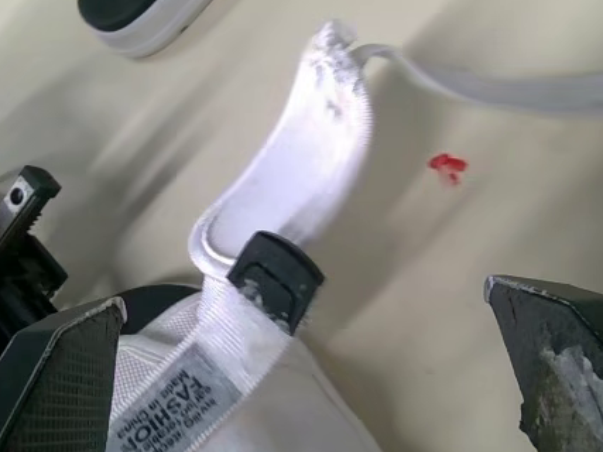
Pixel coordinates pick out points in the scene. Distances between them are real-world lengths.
Find the distance between the point at [462, 390] and the point at [284, 317].
=> 5 cm
Find the distance between the point at [151, 232] and the point at [108, 54].
=> 12 cm
Find the distance between the point at [365, 428] and the point at [242, 4].
=> 19 cm
Which of these is closer to the viewer: the point at [462, 390] or the point at [108, 54]?
=> The point at [462, 390], it seems.
The point at [596, 95] is how far from the camera?
=> It's roughly 16 cm from the lens.
Along the viewing direction, how far away is the point at [242, 4]?
=> Maybe 25 cm.
